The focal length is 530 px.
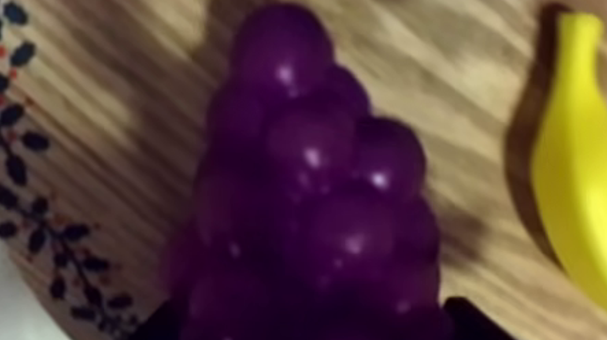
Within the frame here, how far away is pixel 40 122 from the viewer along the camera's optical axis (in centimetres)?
12.9

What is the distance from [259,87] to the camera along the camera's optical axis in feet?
0.320

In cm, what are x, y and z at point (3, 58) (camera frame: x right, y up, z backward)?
(-7.9, 3.1, -12.1)

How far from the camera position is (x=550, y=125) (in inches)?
5.15

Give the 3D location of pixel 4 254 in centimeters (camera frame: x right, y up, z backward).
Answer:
(-9.8, -2.6, -15.2)

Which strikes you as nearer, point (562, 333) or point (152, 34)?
point (152, 34)

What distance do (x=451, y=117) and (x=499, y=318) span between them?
75 mm

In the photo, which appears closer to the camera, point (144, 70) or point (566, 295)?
point (144, 70)

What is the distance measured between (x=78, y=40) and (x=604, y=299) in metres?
0.164

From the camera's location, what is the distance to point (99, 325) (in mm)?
150

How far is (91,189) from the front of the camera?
137mm

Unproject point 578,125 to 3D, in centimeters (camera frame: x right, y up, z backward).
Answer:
(7.1, 1.3, -12.4)

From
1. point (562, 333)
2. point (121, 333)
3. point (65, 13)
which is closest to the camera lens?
point (65, 13)

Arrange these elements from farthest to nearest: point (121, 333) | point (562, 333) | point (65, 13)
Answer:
1. point (562, 333)
2. point (121, 333)
3. point (65, 13)

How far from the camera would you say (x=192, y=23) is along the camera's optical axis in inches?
5.05

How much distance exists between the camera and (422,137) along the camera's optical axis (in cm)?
14.5

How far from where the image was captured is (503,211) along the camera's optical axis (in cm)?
15.6

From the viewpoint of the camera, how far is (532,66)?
140 mm

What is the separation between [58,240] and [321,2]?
9.8 centimetres

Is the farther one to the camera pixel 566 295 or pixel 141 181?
pixel 566 295

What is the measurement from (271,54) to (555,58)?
3.55 inches

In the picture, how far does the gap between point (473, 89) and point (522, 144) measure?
24mm

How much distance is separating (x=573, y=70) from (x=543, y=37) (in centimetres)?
1.6
